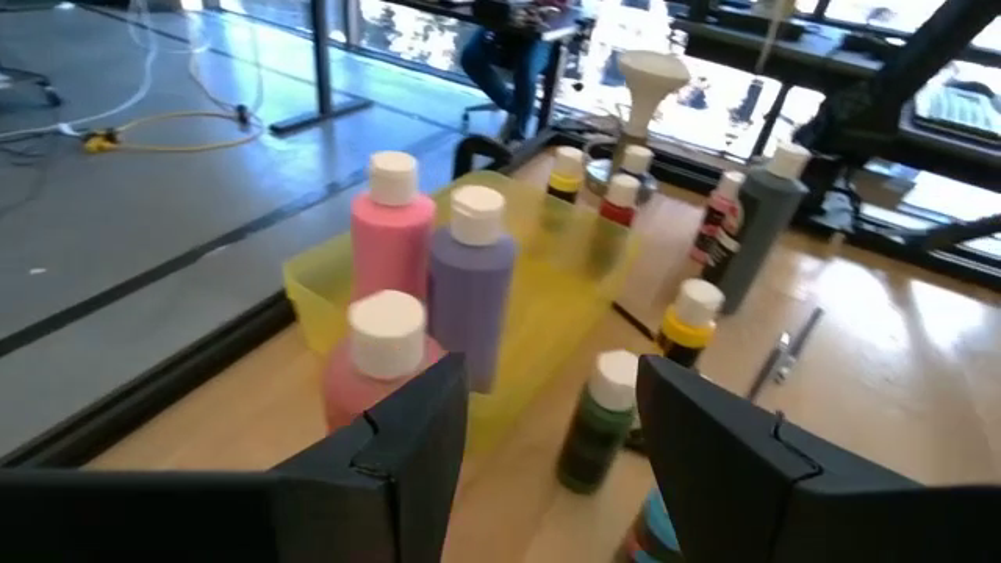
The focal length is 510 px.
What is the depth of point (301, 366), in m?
0.37
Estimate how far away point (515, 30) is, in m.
1.91
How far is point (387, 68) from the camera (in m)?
3.86
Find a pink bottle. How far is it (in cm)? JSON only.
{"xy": [387, 351], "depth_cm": 18.0}
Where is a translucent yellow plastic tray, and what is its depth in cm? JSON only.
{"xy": [574, 247], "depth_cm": 49.9}
